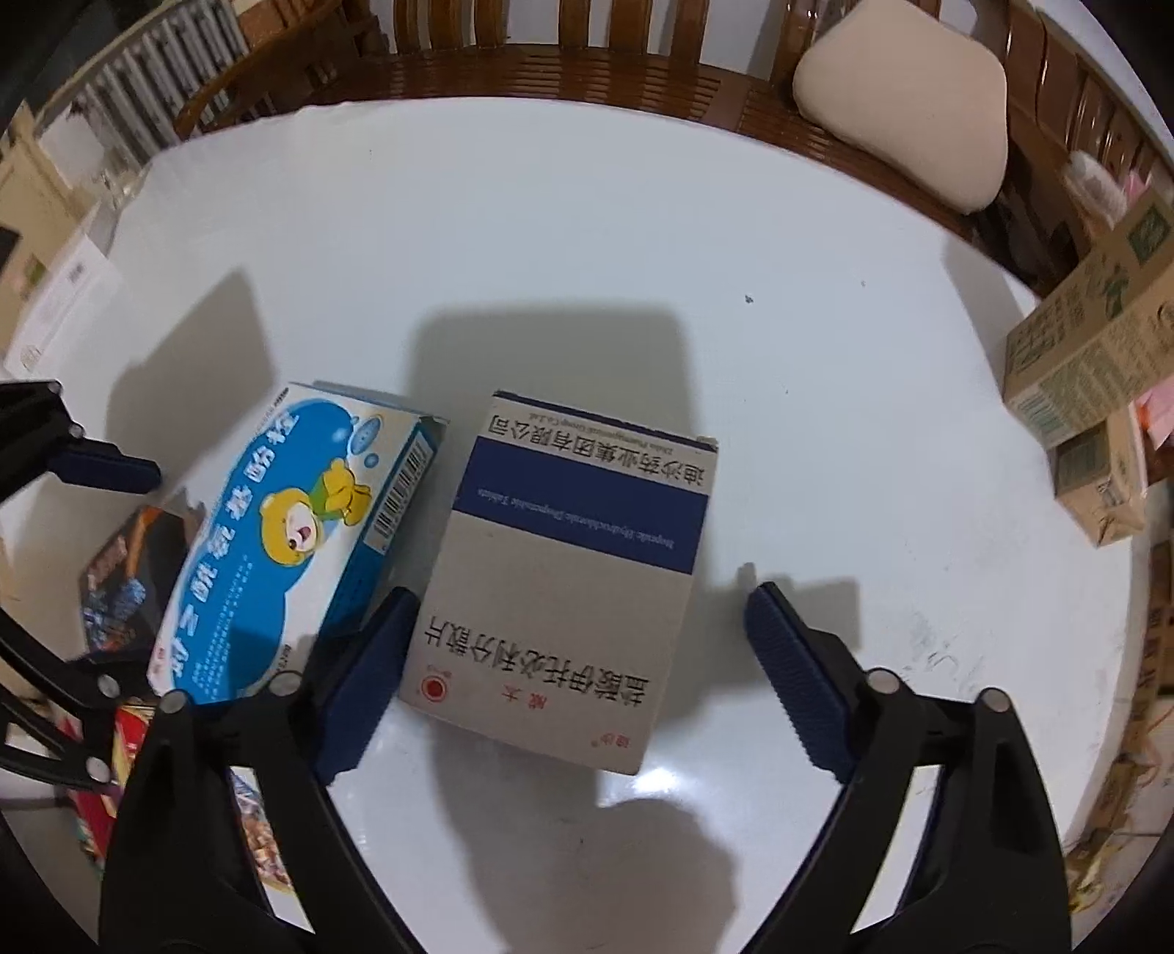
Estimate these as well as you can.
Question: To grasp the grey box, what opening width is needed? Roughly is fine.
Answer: 6 centimetres

